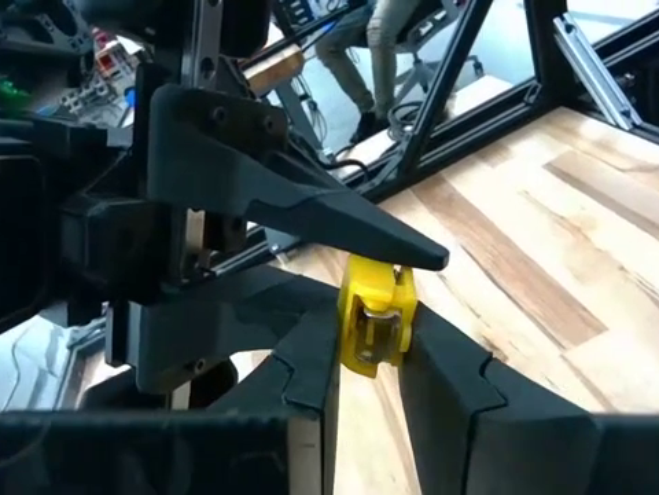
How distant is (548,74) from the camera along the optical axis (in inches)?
22.06

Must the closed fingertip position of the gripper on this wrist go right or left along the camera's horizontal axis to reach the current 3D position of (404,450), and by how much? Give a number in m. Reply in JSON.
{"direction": "right", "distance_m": 0.047}

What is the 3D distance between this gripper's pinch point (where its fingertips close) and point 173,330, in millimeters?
55

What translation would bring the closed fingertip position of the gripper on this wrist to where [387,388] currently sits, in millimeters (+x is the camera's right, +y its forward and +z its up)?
(40, 272, -101)

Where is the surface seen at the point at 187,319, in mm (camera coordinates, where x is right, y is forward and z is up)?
(-40, 124, -20)

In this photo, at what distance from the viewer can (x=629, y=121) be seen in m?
0.502

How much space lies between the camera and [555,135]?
1.810 ft

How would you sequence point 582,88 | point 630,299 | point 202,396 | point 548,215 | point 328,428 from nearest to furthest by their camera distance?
point 328,428 < point 202,396 < point 630,299 < point 548,215 < point 582,88

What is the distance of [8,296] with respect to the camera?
0.110 m

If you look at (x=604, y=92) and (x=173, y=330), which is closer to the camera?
(x=173, y=330)

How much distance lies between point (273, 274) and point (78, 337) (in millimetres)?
604

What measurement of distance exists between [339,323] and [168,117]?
66mm

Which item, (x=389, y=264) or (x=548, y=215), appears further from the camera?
(x=548, y=215)

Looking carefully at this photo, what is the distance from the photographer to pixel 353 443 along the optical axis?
0.356m

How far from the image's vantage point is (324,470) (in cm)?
6.2

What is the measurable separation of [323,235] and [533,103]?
573mm

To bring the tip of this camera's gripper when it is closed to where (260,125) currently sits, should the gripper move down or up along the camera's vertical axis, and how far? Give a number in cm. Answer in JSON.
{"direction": "up", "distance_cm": 5.7}

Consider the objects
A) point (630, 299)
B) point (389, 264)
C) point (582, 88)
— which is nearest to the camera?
point (389, 264)

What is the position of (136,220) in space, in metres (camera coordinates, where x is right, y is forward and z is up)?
(-0.056, 0.128, 0.008)

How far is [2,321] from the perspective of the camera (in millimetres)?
109

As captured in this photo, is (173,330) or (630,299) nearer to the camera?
(173,330)

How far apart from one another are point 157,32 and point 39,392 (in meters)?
0.594

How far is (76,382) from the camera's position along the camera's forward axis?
1.866 ft

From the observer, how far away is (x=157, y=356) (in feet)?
0.404

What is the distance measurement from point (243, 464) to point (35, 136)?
12.2 centimetres

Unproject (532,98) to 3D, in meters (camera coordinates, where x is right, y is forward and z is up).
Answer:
(0.266, 0.583, 0.195)

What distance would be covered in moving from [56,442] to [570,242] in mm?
455
